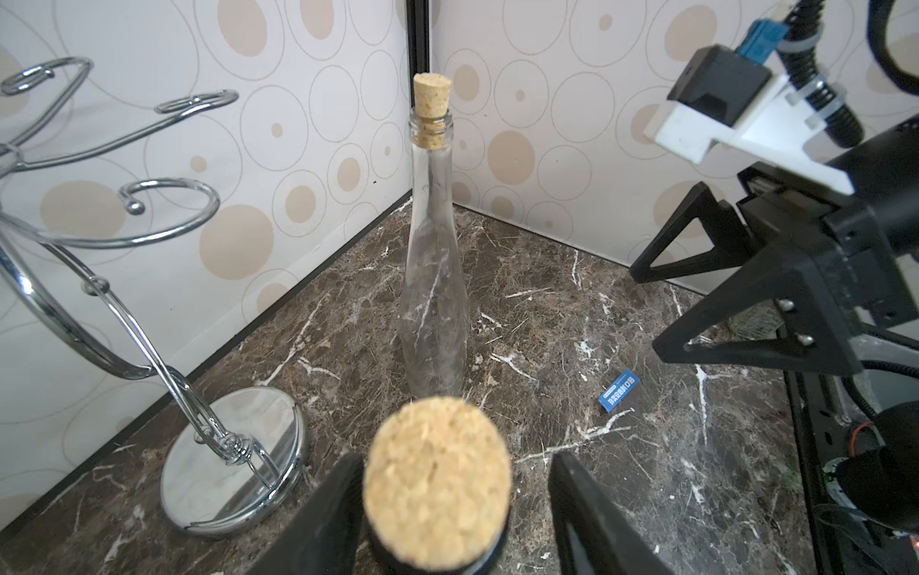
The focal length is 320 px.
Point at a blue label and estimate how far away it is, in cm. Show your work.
Position in the image: (627, 380)
Edges: (603, 406), (634, 374)
Apparent size = √((634 − 603)² + (406 − 374)²) = 45 px
Physical size ≈ 6.1 cm
Distance from the camera = focal length × physical size ÷ apparent size = 320 × 6.1 ÷ 45 = 43.4 cm
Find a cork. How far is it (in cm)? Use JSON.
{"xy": [432, 85], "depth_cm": 18.5}
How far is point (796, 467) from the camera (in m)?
0.380
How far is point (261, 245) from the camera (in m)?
0.490
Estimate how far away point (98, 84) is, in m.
0.289
